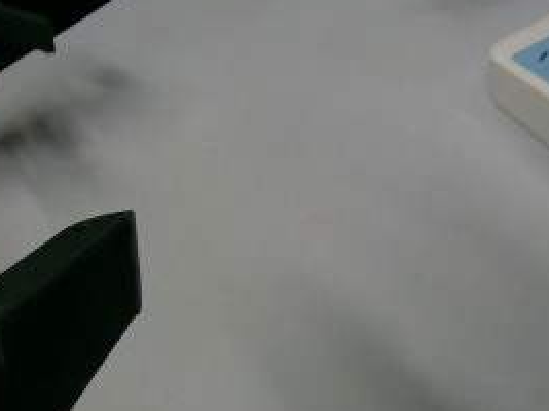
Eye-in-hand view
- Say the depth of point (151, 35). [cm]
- Close to 43.1 cm.
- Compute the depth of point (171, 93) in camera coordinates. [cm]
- 34.7 cm.
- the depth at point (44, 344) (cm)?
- It's 6.8 cm away.
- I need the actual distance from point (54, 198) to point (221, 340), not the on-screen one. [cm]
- approx 18.6 cm
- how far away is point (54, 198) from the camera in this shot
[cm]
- Roughly 31.7 cm.
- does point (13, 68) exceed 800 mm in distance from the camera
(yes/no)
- no
